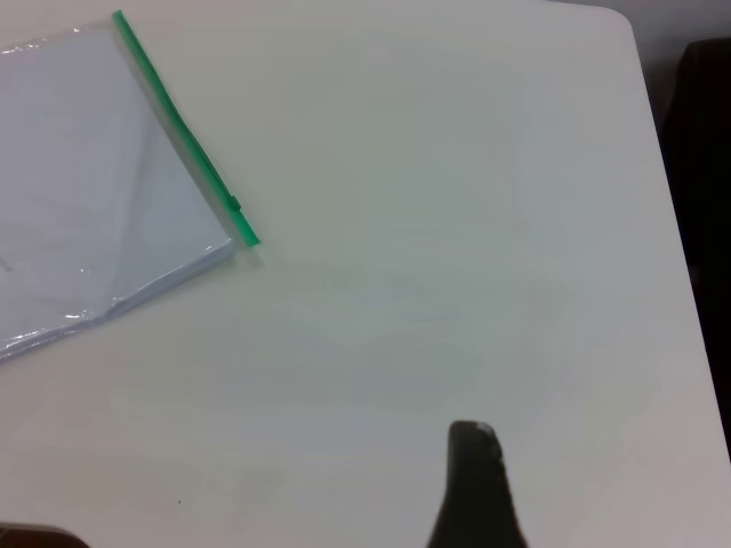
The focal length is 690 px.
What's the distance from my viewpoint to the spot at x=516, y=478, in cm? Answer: I'd say 46.6 cm.
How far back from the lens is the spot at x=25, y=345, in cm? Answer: The camera is 49.3 cm from the spot at x=25, y=345.
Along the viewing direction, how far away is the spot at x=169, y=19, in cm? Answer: Maybe 67.7 cm.
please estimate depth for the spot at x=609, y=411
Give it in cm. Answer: Approximately 49.7 cm.
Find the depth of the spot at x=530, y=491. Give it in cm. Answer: About 46.2 cm.
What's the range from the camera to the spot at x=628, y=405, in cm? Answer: It's roughly 50.0 cm from the lens.
